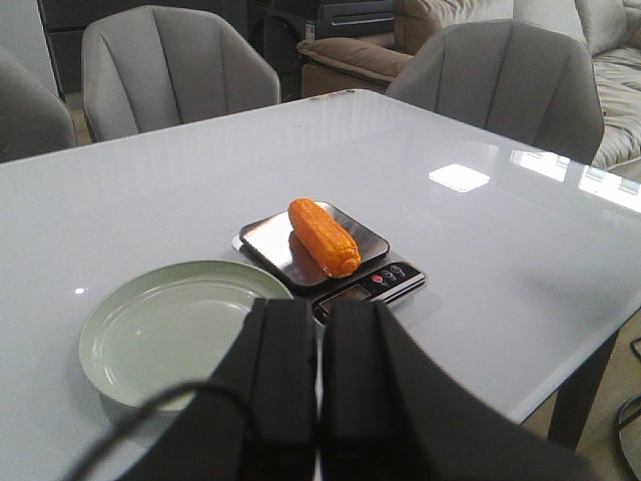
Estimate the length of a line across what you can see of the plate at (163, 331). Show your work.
Actual span ≈ 18.9 cm
Edges: (100, 390), (236, 263)
Apparent span = √((236 - 100)² + (390 - 263)²) = 186 px
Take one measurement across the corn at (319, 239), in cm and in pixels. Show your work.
Actual span ≈ 4.4 cm
Edges: (306, 249), (339, 224)
Apparent span = √((339 - 306)² + (249 - 224)²) = 41 px
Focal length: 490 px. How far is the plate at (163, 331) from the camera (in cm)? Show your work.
Distance = focal length × actual span / apparent span = 490 × 18.9 / 186 = 49.8 cm
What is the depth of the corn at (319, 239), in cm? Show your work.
Distance = focal length × actual span / apparent span = 490 × 4.4 / 41 = 52.6 cm
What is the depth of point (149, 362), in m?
0.446
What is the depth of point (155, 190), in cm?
75.2
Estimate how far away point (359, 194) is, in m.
0.755
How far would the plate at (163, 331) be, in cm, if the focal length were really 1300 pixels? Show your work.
Distance = focal length × actual span / apparent span = 1300 × 18.9 / 186 = 132.1 cm
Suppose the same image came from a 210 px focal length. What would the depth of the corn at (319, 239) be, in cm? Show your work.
Distance = focal length × actual span / apparent span = 210 × 4.4 / 41 = 22.5 cm
